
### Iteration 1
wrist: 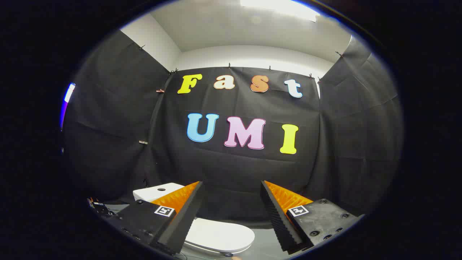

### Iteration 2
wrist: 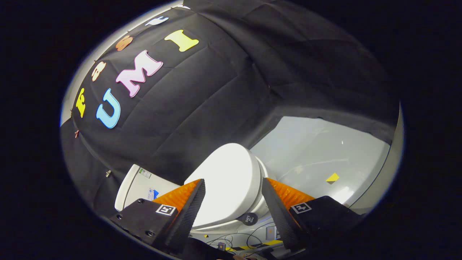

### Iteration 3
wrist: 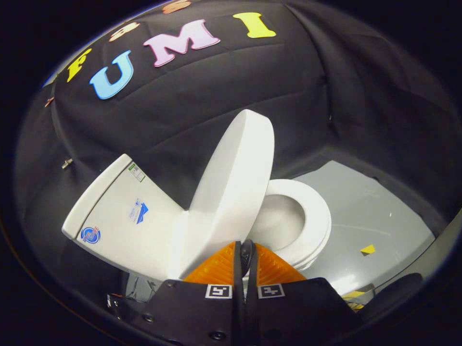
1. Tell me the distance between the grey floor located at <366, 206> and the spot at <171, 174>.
roughly 1.081 m
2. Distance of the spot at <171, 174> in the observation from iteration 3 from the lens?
roughly 0.959 m
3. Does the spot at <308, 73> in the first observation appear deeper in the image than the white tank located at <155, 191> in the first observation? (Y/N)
Y
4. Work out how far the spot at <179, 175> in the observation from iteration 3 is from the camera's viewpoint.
roughly 0.977 m
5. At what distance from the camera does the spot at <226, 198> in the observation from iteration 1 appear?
roughly 0.939 m
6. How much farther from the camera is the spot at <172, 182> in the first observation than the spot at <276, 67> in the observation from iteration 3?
0.490 m
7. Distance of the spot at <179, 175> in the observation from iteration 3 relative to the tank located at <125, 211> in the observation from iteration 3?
roughly 0.615 m
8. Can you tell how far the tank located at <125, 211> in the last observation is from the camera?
roughly 0.370 m
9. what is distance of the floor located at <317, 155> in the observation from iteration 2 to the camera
roughly 0.463 m
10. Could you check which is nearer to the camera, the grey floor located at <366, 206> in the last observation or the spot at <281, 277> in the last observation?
the spot at <281, 277> in the last observation
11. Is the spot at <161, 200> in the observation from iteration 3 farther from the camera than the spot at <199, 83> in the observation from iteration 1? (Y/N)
N
